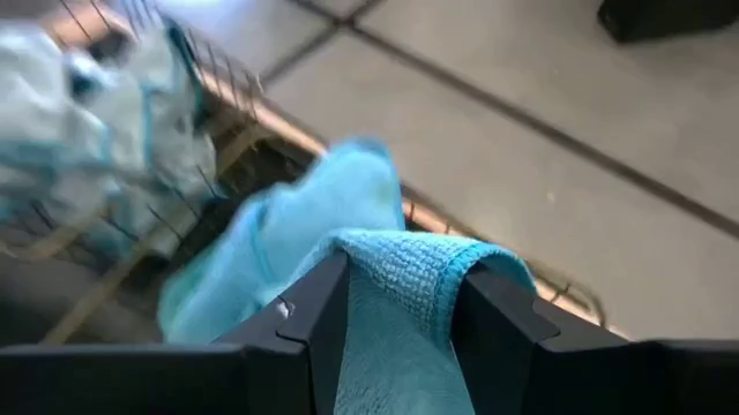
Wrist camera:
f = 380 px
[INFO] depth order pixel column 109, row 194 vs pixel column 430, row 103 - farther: pixel column 430, row 103
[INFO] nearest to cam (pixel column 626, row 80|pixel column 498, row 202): pixel column 498, row 202
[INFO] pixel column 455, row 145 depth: 154 centimetres
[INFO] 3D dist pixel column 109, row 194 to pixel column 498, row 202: 132 centimetres
